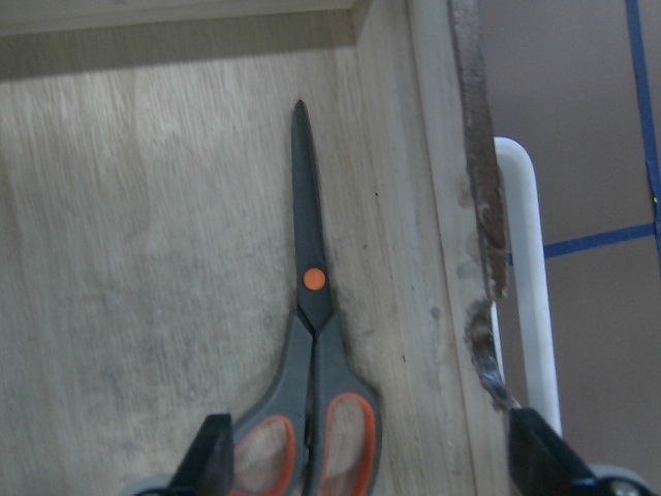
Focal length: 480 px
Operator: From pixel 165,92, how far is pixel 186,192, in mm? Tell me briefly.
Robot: The 3D distance between pixel 165,92 and pixel 186,192 comes to 42 millimeters.
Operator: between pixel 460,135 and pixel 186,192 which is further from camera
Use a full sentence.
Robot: Of pixel 460,135 and pixel 186,192, the more remote from the camera is pixel 186,192.
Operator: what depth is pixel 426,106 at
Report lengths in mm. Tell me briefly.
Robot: The picture puts pixel 426,106 at a depth of 184 millimeters.
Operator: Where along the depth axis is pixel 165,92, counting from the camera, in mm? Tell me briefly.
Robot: Measured from the camera, pixel 165,92 is 200 millimeters away.
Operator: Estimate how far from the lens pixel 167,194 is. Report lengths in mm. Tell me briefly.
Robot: Pixel 167,194 sits 205 millimeters from the camera.
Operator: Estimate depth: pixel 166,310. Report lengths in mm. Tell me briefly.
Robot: The range from the camera to pixel 166,310 is 208 millimeters.
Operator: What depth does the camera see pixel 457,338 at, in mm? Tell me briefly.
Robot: The camera's distance to pixel 457,338 comes out to 198 millimeters.
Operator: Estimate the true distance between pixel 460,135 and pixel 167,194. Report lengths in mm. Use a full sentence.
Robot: The real-world distance between pixel 460,135 and pixel 167,194 is approximately 122 millimeters.
